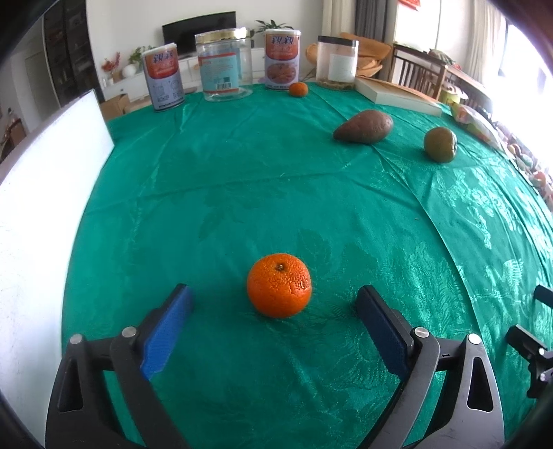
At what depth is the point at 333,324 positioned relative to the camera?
10.4 cm

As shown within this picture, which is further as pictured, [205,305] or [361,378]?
[205,305]

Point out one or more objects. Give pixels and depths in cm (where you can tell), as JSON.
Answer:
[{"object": "printed can", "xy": [282, 59], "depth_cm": 27.7}, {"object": "clear jar", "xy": [225, 65]}, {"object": "green tablecloth", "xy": [242, 193], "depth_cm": 16.3}, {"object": "white board", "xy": [52, 193]}, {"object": "dark-lidded jar", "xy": [337, 62], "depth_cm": 30.1}, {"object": "smaller orange", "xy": [298, 89], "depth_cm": 29.3}]

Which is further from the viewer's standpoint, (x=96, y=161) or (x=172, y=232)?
(x=96, y=161)

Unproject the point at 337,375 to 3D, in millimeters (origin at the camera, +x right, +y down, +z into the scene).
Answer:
(33, 75, 87)

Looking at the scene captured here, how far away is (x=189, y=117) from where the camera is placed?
0.264 metres

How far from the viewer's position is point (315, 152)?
19.8cm

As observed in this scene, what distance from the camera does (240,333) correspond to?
102mm

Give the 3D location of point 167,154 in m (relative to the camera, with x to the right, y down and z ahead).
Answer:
(-0.117, -0.081, 0.203)

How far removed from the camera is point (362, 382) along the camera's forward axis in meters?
0.083

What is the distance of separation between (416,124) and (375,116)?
0.172m

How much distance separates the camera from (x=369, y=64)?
47.76 inches

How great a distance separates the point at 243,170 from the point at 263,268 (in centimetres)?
10.9

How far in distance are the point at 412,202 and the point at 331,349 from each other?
14.1cm

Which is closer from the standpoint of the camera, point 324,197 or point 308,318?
point 308,318

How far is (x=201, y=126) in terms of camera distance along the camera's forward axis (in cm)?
24.0

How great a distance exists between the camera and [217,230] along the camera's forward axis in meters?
0.142

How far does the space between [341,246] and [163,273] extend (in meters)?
0.117
